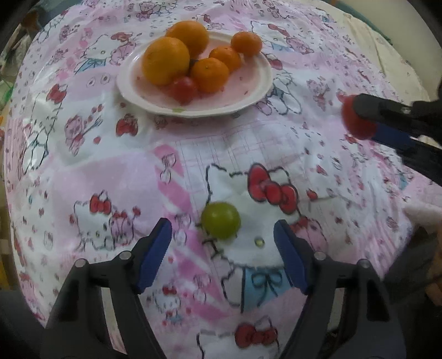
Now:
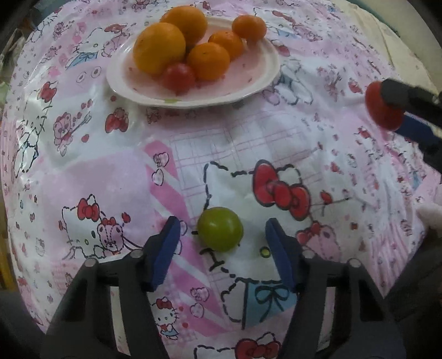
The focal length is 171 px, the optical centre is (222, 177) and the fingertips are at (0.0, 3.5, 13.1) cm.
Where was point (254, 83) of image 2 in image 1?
[250, 95]
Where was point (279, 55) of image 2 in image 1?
[273, 69]
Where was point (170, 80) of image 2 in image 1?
[176, 92]
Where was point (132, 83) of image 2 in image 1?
[140, 91]
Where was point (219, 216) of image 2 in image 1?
[220, 209]
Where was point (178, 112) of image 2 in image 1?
[183, 120]
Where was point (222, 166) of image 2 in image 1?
[222, 167]
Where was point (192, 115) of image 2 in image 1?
[195, 123]
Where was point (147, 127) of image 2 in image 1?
[155, 133]
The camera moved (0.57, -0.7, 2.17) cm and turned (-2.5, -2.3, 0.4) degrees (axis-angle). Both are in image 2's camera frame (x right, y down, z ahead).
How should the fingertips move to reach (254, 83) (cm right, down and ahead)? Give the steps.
In image 1: (250, 95)
Lens distortion: too large to triangulate
Depth by eye ≈ 14.4 cm
Right of the camera ≈ 3.1 cm
Down from the camera ≈ -9.0 cm
Offset = (right, down, depth) - fingertips = (3.1, -9.0, 14.4) - (0.0, 3.5, 13.1) = (3.1, -12.5, 1.3) cm
Between the fingers? no
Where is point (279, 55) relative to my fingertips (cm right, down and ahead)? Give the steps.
In image 1: (273, 69)
Lens distortion: too large to triangulate
Depth by eye ≈ 17.6 cm
Right of the camera ≈ 7.7 cm
Down from the camera ≈ -16.3 cm
Offset = (right, down, depth) - fingertips = (7.7, -16.3, 17.6) - (0.0, 3.5, 13.1) = (7.7, -19.8, 4.5) cm
Between the fingers? no
